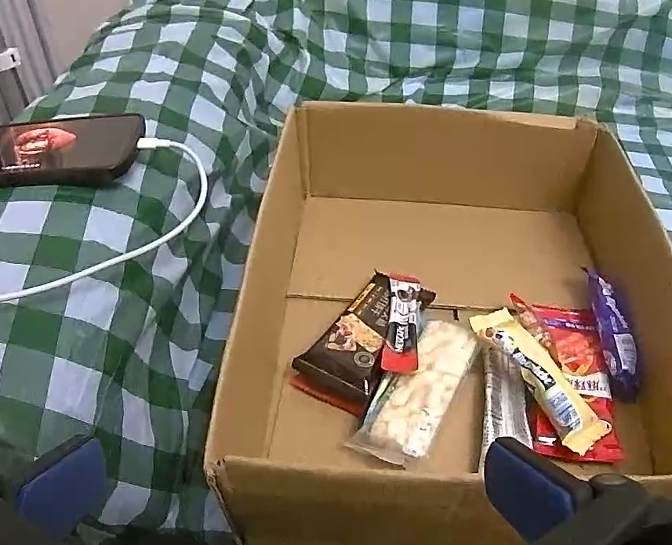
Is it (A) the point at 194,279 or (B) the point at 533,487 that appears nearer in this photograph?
(B) the point at 533,487

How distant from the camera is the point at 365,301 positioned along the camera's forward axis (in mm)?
429

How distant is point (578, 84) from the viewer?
70.9 cm

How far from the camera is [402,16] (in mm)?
708

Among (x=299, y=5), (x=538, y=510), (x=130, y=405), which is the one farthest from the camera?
(x=299, y=5)

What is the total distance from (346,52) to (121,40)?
297 mm

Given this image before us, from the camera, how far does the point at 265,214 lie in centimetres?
38.9

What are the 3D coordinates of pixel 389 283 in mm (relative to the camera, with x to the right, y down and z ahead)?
(41, 8, 447)

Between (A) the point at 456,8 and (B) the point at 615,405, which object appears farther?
(A) the point at 456,8

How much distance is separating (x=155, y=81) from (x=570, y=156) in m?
0.379

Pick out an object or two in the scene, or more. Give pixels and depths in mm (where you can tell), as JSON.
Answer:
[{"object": "open brown cardboard box", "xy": [471, 214], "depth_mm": 543}, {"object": "yellow-and-white bar", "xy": [537, 373], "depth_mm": 360}, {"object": "silver foil bar", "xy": [500, 402], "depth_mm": 373}, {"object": "red snack packet", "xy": [582, 378], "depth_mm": 389}, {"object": "purple wrapped bar", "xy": [615, 341], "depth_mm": 387}, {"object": "white charging cable", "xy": [108, 264]}]

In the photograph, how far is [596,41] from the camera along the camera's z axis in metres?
0.683

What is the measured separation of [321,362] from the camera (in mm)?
384

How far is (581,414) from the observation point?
1.130ft

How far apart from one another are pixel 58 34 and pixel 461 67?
771 mm

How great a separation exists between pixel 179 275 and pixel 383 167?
0.220m

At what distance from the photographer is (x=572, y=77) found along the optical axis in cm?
71.1

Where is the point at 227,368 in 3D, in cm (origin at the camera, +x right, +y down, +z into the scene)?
(-5.5, 4.9, 29.0)
